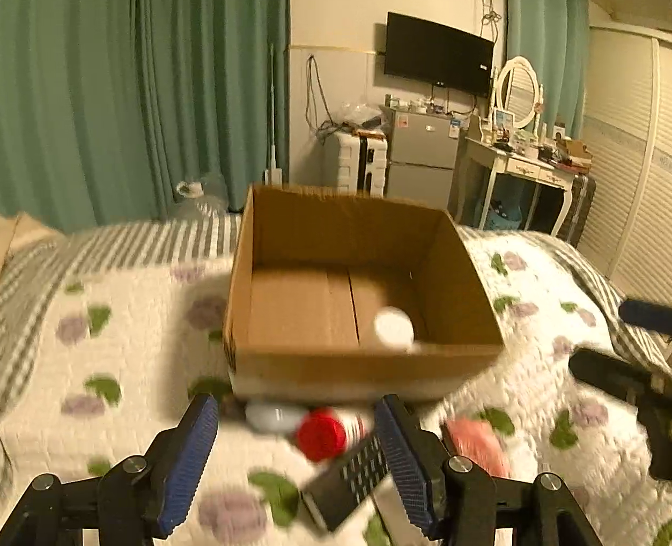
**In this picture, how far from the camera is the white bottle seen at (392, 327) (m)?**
Approximately 0.237 metres.

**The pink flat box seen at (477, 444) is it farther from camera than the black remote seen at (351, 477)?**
Yes.

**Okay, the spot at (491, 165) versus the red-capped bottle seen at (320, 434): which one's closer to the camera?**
The red-capped bottle seen at (320, 434).

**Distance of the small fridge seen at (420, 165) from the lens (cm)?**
Approximately 169.6 centimetres.

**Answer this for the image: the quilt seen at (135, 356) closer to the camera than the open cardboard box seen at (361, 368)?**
No.

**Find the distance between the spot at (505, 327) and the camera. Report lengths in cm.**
Approximately 36.0 centimetres.

